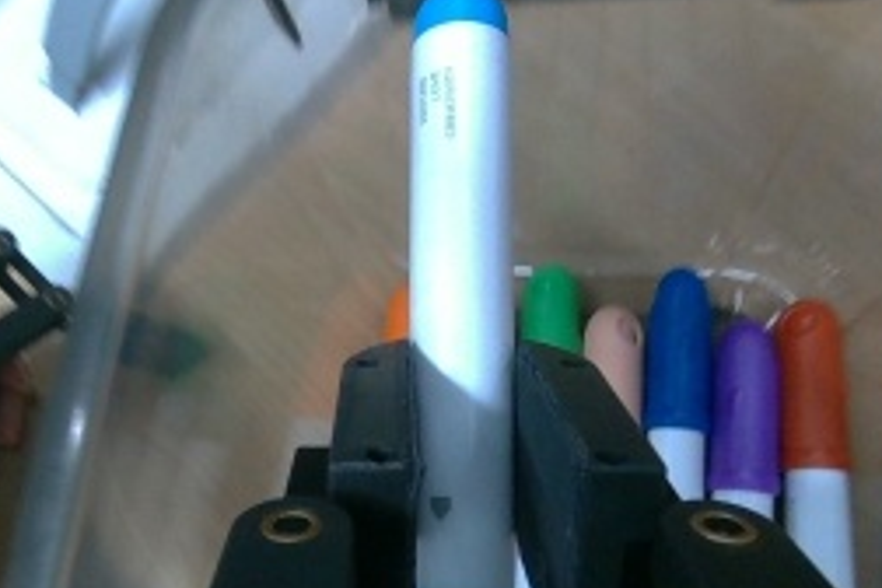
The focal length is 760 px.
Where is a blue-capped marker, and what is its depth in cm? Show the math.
Position in the image: (680, 341)
Edges: (645, 385), (708, 385)
Size in pixels = 708 - 645 = 63 px
Real size ≈ 1.6 cm
Distance = focal length × real size / size in pixels = 760 × 1.6 / 63 = 19.3 cm
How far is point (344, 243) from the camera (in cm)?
26.2
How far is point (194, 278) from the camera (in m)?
0.273
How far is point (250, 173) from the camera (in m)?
0.280
